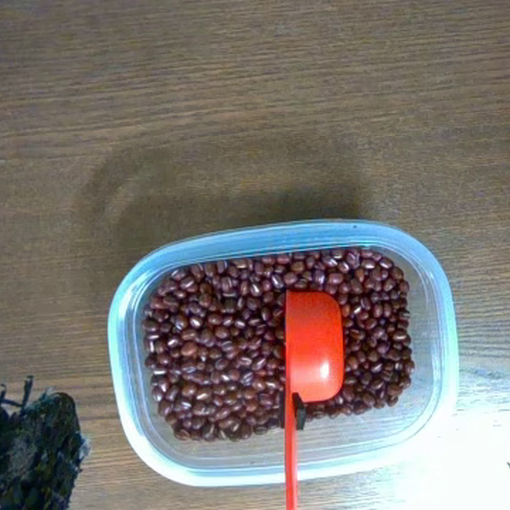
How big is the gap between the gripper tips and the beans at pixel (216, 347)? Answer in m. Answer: Roughly 0.139 meters.
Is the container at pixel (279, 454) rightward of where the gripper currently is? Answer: Nope.
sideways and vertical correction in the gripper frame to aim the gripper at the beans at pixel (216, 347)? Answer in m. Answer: 0.044 meters left, then 0.065 meters down.
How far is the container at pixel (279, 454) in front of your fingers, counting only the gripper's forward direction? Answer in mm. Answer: Roughly 94 millimeters.
